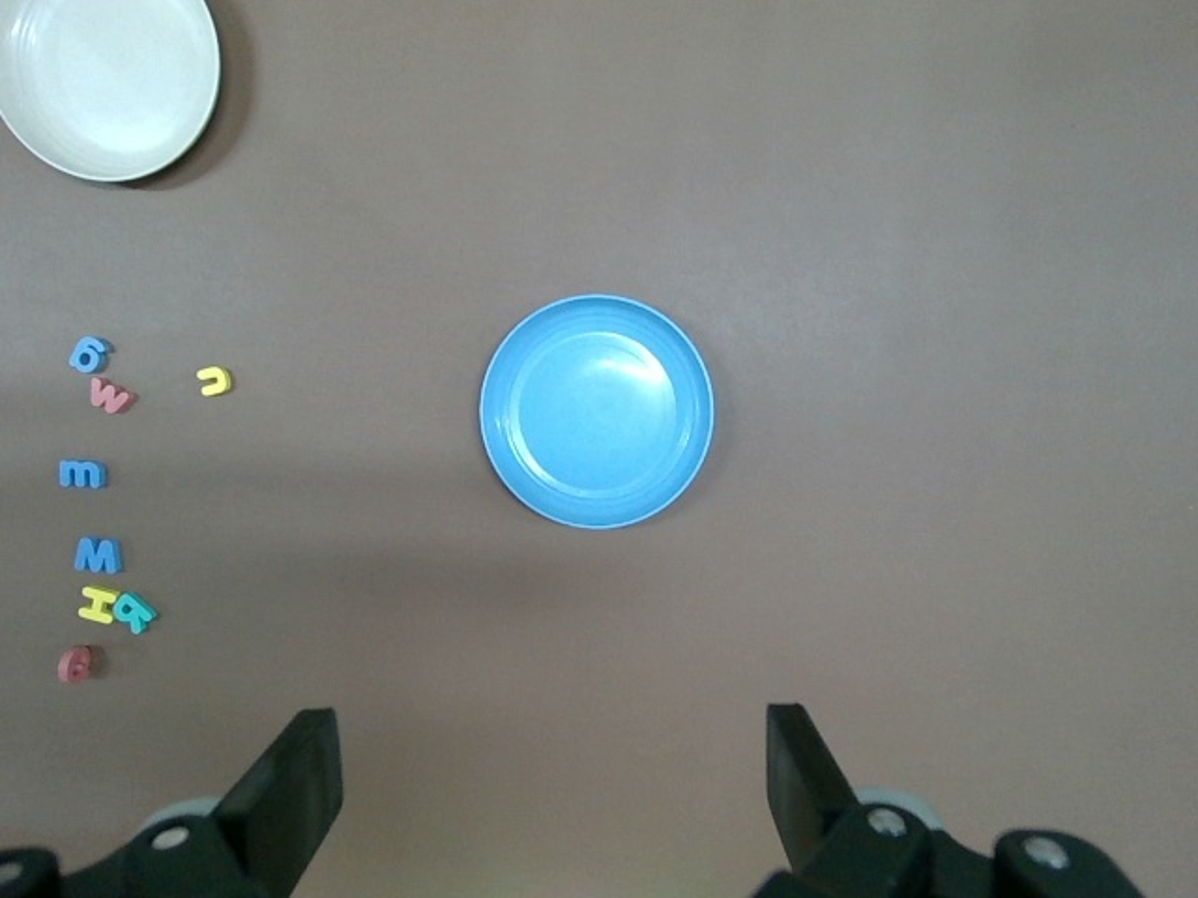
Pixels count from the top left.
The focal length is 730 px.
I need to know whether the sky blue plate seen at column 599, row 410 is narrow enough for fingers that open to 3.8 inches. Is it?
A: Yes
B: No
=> B
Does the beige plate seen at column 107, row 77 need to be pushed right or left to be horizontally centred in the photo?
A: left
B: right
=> B
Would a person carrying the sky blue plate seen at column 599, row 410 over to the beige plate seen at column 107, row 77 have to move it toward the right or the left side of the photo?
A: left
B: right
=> A
